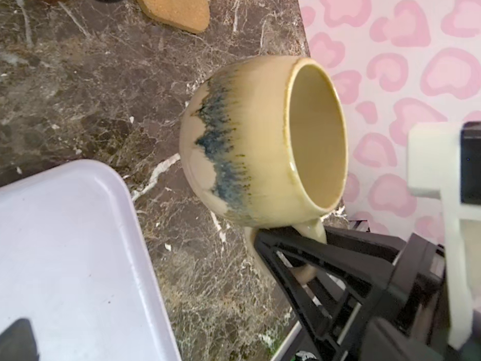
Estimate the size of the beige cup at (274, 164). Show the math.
True size ≈ 10.6 cm
Opposite edges: (229, 65), (307, 236)
Size in pixels = √((307 − 229)² + (236 − 65)²) = 188 px
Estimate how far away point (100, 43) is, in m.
0.261
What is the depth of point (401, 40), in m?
0.517
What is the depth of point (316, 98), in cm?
23.4
